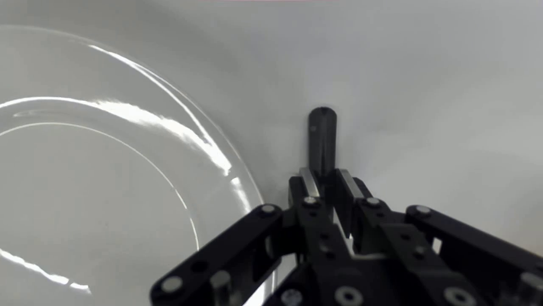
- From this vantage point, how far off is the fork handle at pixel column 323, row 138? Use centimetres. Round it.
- 16 cm
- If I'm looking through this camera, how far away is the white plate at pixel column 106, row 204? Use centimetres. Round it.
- 18 cm
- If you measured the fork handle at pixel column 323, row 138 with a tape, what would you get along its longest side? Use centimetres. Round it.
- 4 cm
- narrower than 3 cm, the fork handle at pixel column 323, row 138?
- Yes
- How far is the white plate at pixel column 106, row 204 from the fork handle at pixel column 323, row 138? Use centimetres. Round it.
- 14 cm
